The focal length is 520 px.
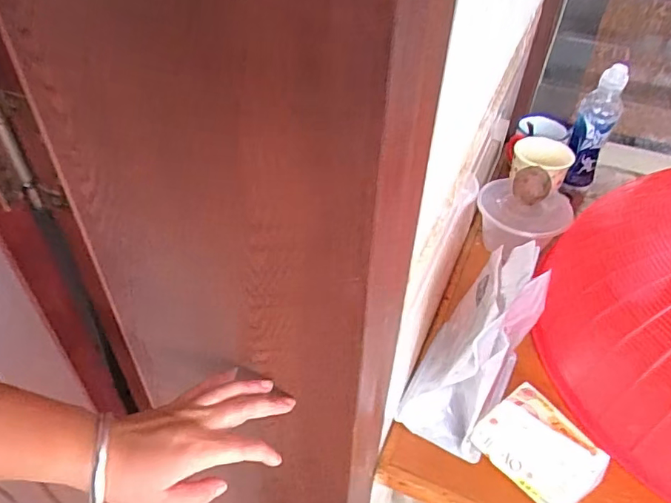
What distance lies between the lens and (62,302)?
498 mm

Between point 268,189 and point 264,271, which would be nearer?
point 268,189

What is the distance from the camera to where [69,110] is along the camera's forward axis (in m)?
0.341

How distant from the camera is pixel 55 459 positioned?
1.146 feet

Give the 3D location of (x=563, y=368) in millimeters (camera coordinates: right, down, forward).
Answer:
(301, 154, 685)

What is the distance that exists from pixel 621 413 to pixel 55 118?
0.640 m

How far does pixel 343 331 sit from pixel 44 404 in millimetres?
215

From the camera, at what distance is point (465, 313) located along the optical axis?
2.273 ft

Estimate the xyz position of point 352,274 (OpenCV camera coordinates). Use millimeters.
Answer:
(10, 14, 314)

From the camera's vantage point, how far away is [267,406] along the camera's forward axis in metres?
0.415

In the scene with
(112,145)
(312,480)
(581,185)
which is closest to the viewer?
(112,145)

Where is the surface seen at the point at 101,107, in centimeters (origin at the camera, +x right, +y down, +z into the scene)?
(-14.6, -9.0, 32.4)

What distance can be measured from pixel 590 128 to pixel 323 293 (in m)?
0.755

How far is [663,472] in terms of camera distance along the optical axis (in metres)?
0.573

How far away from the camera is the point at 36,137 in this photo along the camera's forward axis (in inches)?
15.66

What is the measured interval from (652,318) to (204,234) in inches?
19.75

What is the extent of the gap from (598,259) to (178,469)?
0.600m

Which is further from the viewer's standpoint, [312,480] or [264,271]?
[312,480]

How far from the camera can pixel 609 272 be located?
657 millimetres

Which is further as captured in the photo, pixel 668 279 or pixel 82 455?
pixel 668 279

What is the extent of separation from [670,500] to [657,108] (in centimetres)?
203.3

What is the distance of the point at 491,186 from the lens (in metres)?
0.874

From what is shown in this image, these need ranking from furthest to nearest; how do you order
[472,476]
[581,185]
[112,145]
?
[581,185] → [472,476] → [112,145]
